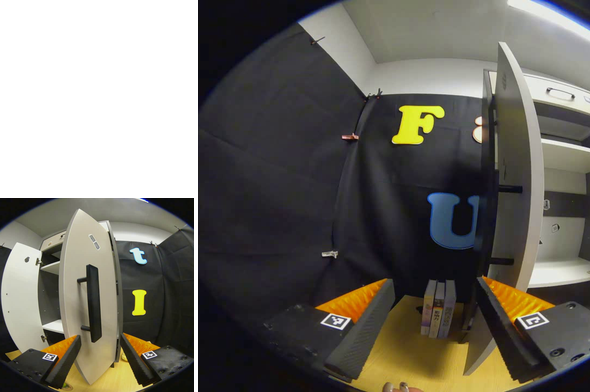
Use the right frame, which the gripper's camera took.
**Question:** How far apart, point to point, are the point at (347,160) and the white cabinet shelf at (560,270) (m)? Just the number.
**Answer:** 1.101

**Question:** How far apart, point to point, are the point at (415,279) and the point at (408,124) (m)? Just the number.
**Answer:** 1.010

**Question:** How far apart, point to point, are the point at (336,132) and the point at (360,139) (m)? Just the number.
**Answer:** 0.187

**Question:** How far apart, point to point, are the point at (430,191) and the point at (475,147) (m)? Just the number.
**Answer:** 0.385

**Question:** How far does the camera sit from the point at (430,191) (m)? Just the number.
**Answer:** 0.888

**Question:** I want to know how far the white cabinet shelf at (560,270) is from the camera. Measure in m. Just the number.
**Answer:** 0.320

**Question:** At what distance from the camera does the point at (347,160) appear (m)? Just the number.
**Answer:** 0.903

